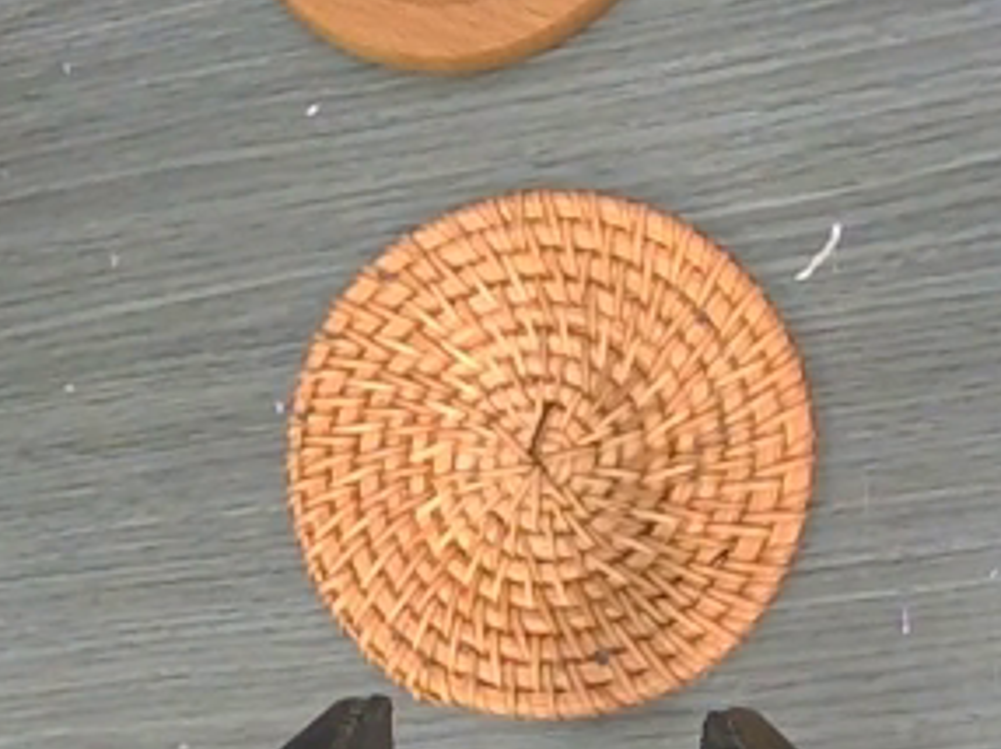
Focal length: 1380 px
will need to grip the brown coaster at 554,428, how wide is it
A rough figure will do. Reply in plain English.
In reality, the brown coaster at 554,428 is 4 in wide.
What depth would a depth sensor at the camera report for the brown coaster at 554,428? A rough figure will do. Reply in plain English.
The brown coaster at 554,428 is at a depth of 10 in.
